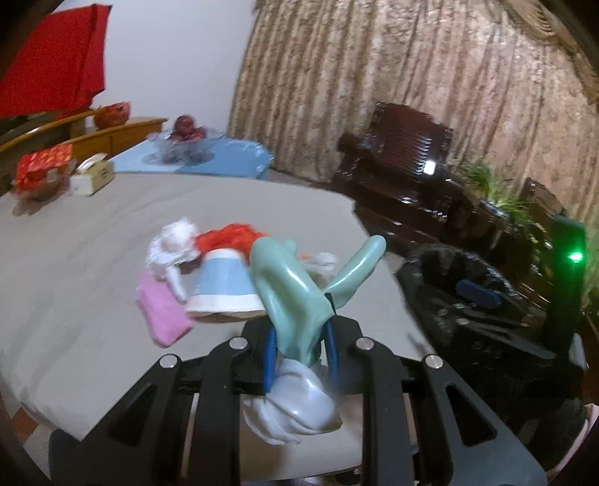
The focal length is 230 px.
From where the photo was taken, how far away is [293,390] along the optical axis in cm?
7.4

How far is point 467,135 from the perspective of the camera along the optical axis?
1.46 metres

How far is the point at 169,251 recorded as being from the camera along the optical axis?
9.94 inches

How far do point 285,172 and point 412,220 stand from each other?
59.81 inches

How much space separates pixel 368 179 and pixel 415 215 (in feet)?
1.42

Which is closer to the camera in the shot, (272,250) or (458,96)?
(272,250)

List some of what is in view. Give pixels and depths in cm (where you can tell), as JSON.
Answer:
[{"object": "bench", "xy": [75, 262]}, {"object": "mint-green rubber glove", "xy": [288, 291], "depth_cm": 9.6}]

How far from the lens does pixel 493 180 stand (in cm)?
124.1

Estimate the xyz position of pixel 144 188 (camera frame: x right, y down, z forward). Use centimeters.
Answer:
(-37.5, -13.5, 44.2)

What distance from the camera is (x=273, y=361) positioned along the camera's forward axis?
80 mm

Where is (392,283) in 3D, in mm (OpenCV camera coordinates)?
(144, 62, 346)

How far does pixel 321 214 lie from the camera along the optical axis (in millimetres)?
505

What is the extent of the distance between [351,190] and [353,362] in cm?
138.6

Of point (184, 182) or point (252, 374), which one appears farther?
point (184, 182)

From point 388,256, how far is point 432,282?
97.0 cm

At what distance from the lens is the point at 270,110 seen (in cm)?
209.6

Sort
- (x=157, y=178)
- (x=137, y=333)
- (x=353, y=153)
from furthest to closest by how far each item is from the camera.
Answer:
1. (x=353, y=153)
2. (x=157, y=178)
3. (x=137, y=333)

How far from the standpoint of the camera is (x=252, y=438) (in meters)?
0.14
